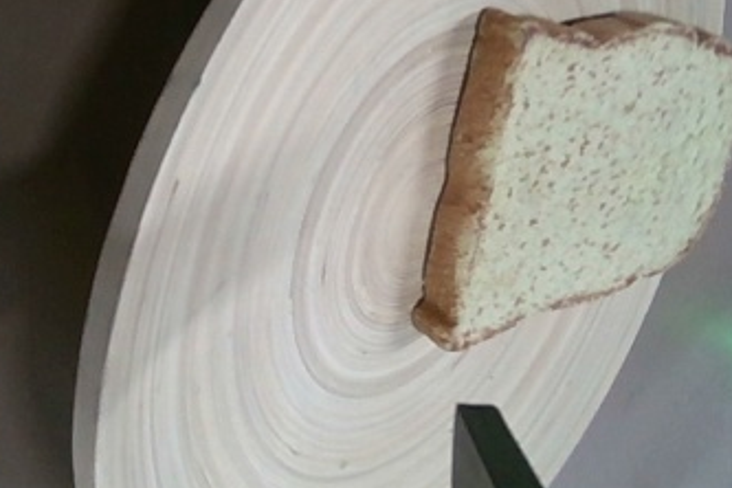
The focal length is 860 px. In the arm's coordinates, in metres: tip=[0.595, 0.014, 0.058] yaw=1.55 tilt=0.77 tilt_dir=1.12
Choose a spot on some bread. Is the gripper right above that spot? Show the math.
Bread: at (596, 124)
Where the gripper would land: (129, 392)
Gap right in the picture ≈ 0.198 m
Gap up in the picture ≈ 0.008 m
Picture right, in the arm's axes = (cos(yaw), sin(yaw)) = (cos(1.55), sin(1.55)) = (0.021, 1.000)
Picture up, in the arm's axes = (-sin(yaw), cos(yaw)) = (-1.000, 0.021)
Move = gap right * picture right + gap up * picture up = 0.198 * (0.021, 1.000) + 0.008 * (-1.000, 0.021) = (-0.004, 0.198) m
Goal = tip + move = (0.595, 0.014) + (-0.004, 0.198) = (0.591, 0.212) m
Length of the move = sqrt((-0.004)^2 + 0.198^2) = 0.198 m
Lined up (within 0.02 m)? 0.198 >= 0.02, so no
